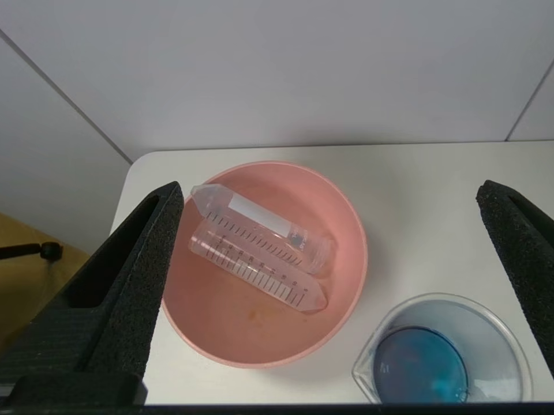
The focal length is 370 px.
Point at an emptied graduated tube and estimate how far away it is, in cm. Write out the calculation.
Location: (231, 252)
Edges: (194, 232), (326, 305)
Span in pixels = sqrt((326 - 194)^2 + (305 - 232)^2) = 151 px
Physical span: about 11.6 cm
Depth = focal length * physical span / span in pixels = 370 * 11.6 / 151 = 28.4 cm
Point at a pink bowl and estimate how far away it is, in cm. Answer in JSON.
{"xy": [244, 329], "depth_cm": 29.4}
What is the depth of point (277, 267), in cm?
28.6
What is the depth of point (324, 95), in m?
0.312
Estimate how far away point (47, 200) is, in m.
0.554
